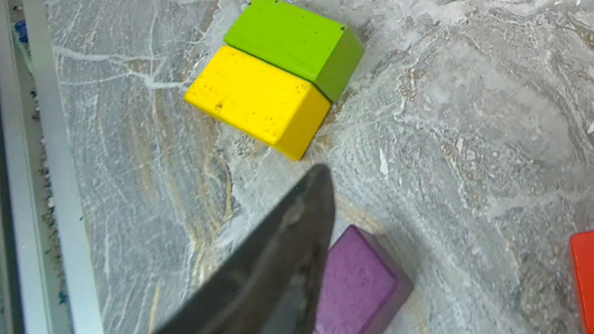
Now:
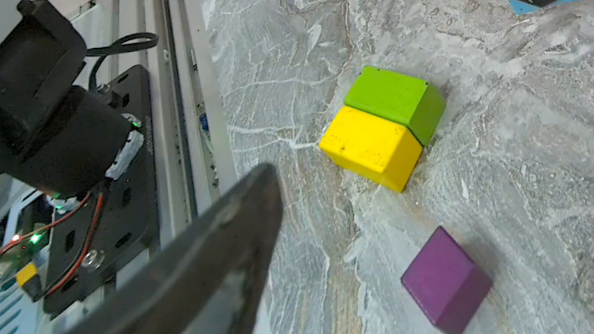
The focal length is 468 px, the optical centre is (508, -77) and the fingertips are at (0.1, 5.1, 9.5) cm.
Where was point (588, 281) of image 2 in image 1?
[533, 289]
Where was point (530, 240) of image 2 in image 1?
[464, 234]
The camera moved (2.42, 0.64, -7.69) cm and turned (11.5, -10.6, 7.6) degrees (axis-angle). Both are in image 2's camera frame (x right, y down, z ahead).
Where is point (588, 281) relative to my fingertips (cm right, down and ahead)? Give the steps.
Same point in image 1: (533, 289)
Lens distortion: small
Without the rotation = (533, 289) rotated by (-11.5, 10.6, -7.6) degrees = (707, 478)
Shift in y = 478 - 281 = 197 px
Pixels from centre = 478 - (-77) = 555 px
Depth = (focal length * move down - pixels from centre * move ahead) / shift = (468 * 0.64 - 555 * (-7.69)) / 197 = (299.52 - (-4267.95)) / 197 = 4567.47 / 197 = 23.2 cm
Right of the camera ~ 4.0 cm
Down from the camera ~ 16.6 cm
Offset = (right, down, depth) - fingertips = (4.0, 16.6, 23.2) - (0.1, 5.1, 9.5) = (3.9, 11.5, 13.7) cm
Between the fingers? no
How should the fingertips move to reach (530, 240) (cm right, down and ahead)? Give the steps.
Same point in image 1: (464, 234)
Lens distortion: small
Without the rotation = (464, 234) rotated by (-11.5, 10.6, -7.6) degrees = (607, 394)
Shift in y = 394 - 240 = 154 px
Pixels from centre = 394 - (-77) = 471 px
Depth = (focal length * move down - pixels from centre * move ahead) / shift = (468 * 0.64 - 471 * (-7.69)) / 154 = (299.52 - (-3621.99)) / 154 = 3921.51 / 154 = 25.5 cm
Right of the camera ~ 1.2 cm
Down from the camera ~ 16.1 cm
Offset = (right, down, depth) - fingertips = (1.2, 16.1, 25.5) - (0.1, 5.1, 9.5) = (1.1, 11.0, 16.0) cm
Between the fingers? no
